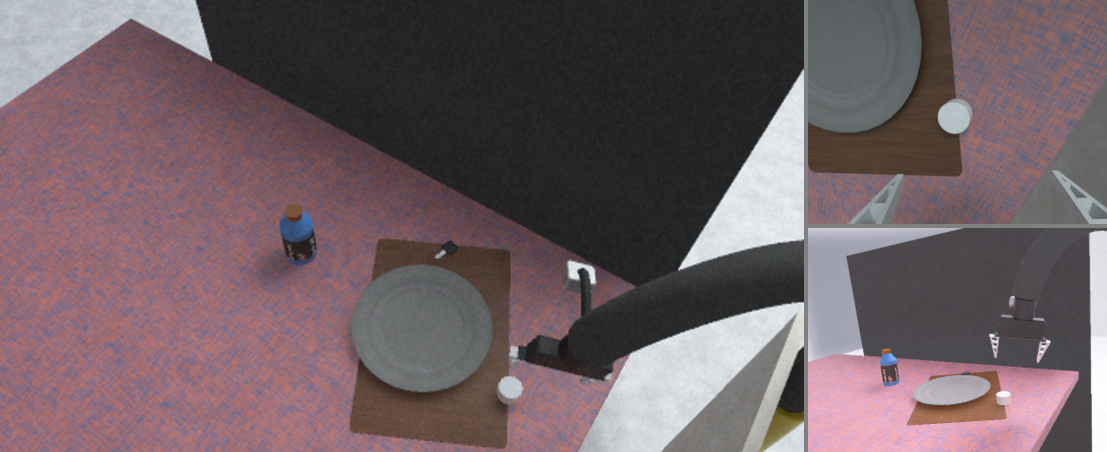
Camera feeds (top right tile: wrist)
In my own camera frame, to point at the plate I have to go up.
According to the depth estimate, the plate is 0.27 m from the camera.
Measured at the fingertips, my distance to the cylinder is 0.11 m.
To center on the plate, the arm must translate left.
